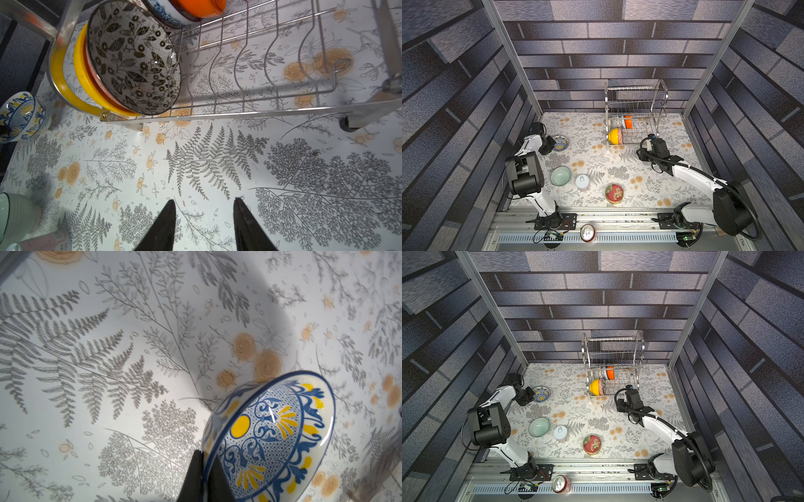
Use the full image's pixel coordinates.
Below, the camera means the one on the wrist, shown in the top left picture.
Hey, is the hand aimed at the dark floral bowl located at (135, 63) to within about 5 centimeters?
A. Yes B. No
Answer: B. No
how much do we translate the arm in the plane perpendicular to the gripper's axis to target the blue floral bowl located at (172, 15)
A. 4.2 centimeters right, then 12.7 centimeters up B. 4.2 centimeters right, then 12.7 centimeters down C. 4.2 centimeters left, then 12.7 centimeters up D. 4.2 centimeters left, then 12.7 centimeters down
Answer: C. 4.2 centimeters left, then 12.7 centimeters up
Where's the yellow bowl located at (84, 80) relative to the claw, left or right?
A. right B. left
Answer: B. left
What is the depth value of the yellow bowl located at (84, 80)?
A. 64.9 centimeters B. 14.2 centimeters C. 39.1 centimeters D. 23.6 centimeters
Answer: B. 14.2 centimeters
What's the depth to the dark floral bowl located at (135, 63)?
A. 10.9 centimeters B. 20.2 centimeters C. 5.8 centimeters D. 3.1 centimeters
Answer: B. 20.2 centimeters
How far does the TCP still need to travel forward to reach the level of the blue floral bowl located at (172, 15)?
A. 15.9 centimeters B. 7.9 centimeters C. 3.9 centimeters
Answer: A. 15.9 centimeters
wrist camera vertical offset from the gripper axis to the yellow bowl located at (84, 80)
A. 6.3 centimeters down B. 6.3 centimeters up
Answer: B. 6.3 centimeters up
